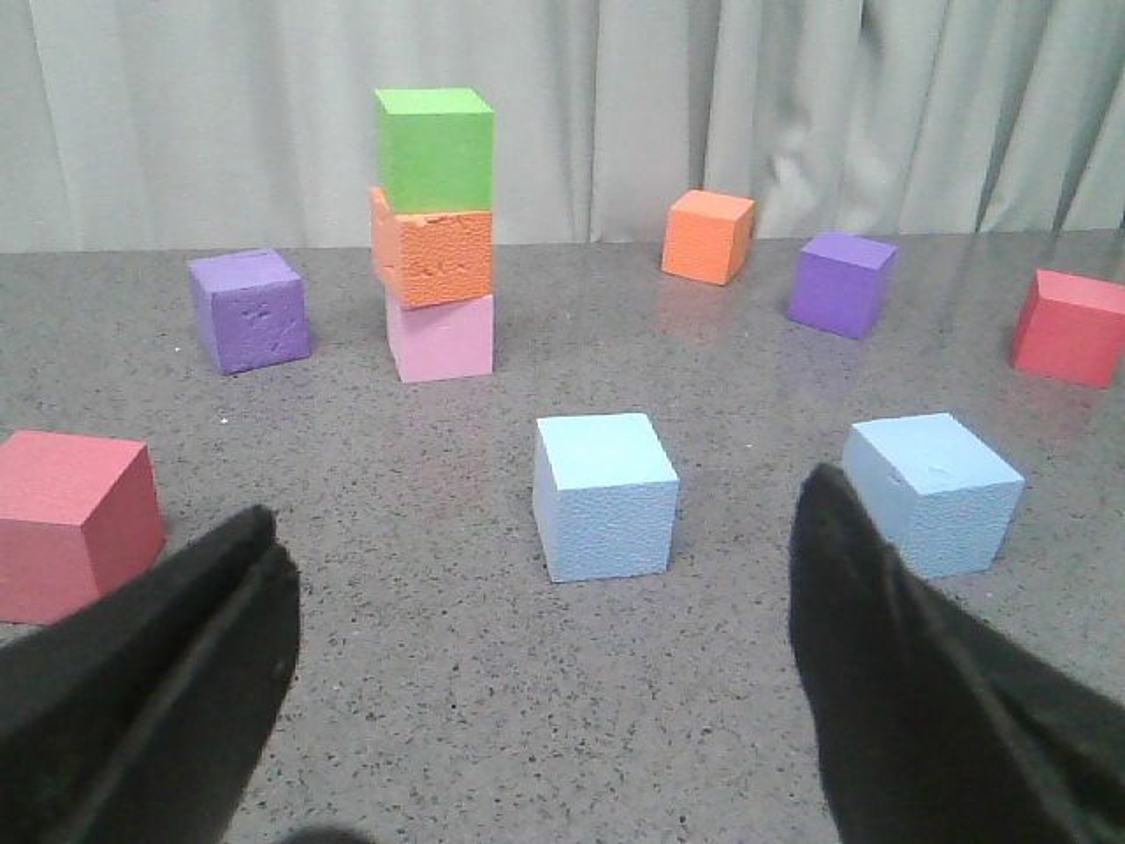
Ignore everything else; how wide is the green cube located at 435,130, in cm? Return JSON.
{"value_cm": 6.7}
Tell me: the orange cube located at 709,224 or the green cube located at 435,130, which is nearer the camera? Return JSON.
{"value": "green cube"}
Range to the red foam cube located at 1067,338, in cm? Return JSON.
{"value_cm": 62.5}
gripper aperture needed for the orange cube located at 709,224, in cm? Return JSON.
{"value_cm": 7.3}
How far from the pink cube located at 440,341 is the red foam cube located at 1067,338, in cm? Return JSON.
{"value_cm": 44.8}
